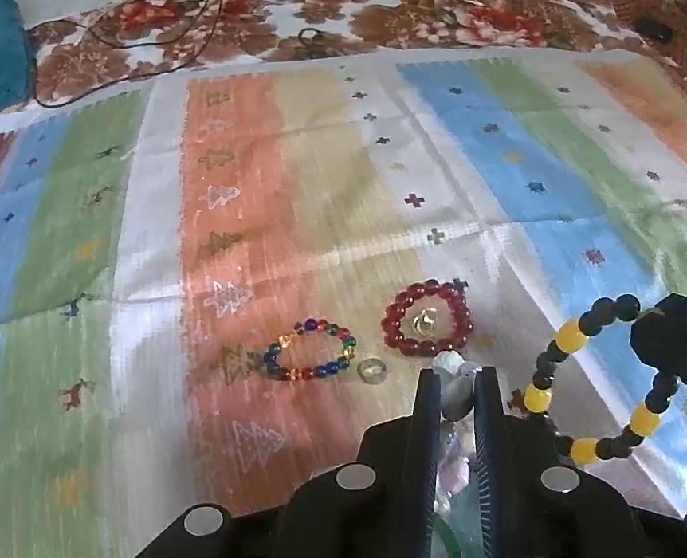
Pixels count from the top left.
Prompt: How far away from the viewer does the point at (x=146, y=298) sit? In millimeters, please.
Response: 401 mm

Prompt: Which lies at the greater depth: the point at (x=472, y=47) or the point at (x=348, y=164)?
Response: the point at (x=472, y=47)

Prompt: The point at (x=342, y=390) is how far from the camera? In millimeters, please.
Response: 348 mm

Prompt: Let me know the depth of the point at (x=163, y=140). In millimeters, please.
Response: 557 mm

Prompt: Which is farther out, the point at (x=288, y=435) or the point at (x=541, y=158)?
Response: the point at (x=541, y=158)

